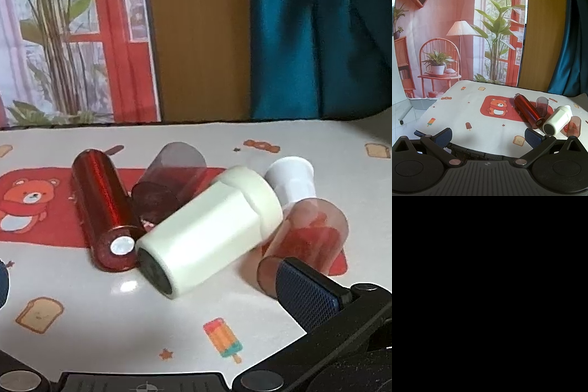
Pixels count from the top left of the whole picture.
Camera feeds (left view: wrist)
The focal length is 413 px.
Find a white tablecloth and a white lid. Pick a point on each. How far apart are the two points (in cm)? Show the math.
White tablecloth: at (355, 198), depth ≈ 46.2 cm
White lid: at (260, 195), depth ≈ 37.7 cm
Offset across the image ≈ 15.3 cm
Depth offset = 46.2 - 37.7 = 8.5 cm
Distance = sqrt(offset across the image^2 + depth offset^2) = sqrt(15.3^2 + 8.5^2) = 17.5 cm
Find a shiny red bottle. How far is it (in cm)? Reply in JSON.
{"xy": [106, 214], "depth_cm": 42.4}
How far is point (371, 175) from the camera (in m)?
0.497
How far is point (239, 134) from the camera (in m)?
0.645
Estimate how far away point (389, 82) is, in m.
0.575
